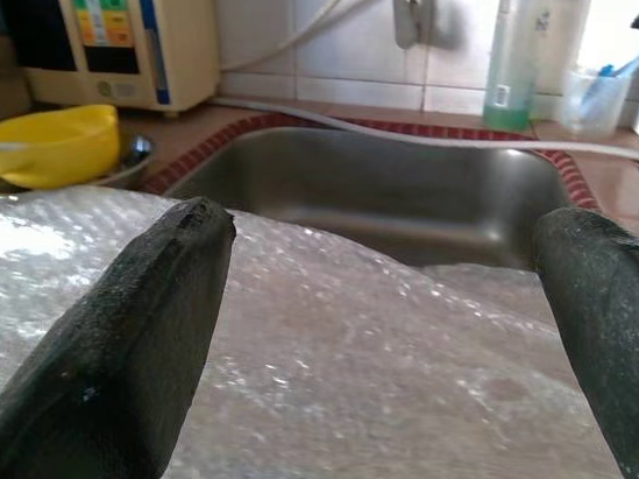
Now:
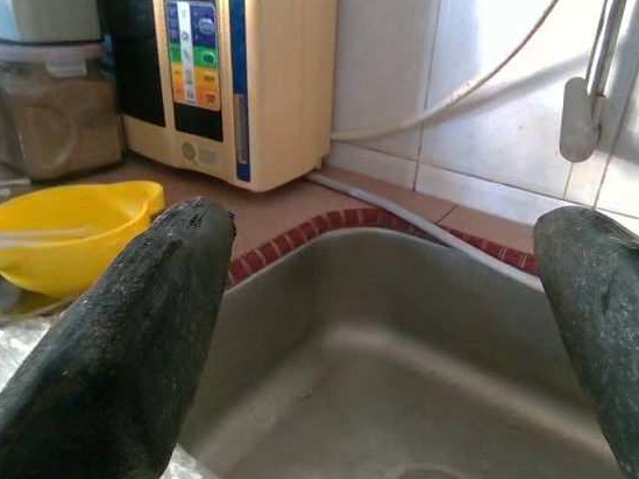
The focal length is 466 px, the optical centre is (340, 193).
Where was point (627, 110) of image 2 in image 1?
[433, 12]
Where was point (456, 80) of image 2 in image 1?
[315, 5]
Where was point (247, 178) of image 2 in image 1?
[167, 102]
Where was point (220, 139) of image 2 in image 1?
[136, 72]
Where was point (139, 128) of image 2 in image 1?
[45, 77]
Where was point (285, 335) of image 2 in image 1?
hidden
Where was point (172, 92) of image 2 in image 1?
[80, 37]
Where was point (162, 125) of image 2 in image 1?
[72, 69]
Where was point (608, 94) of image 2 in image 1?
[419, 2]
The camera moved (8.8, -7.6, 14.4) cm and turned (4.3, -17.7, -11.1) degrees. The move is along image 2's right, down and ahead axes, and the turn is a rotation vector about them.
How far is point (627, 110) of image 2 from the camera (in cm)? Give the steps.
Same point in image 1: (433, 12)
Lens distortion: small
With the camera's turn undone = (433, 12) rotated by (-4.3, 17.7, 11.1) degrees = (628, 69)
Disparity in y = 69 − 110 = -41 px
Pixels from centre = 69 − 193 = -124 px
Depth = (focal length × move down − pixels from centre × move ahead) / disparity = (466 × (-7.6) − (-124) × 14.4) / (-41) = (-3541.6 − (-1785.6)) / (-41) = -1756 / (-41) = 42.8 cm
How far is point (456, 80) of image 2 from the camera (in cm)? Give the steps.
Same point in image 1: (315, 5)
Lens distortion: small
With the camera's turn undone = (315, 5) rotated by (-4.3, 17.7, 11.1) degrees = (494, 50)
Disparity in x = 494 − 456 = 38 px
Pixels from centre = 494 − 340 = 154 px
Depth = (focal length × move right − pixels from centre × move ahead) / disparity = (466 × 8.8 − 154 × 14.4) / 38 = (4100.8 − 2217.6) / 38 = 1883.2 / 38 = 49.6 cm
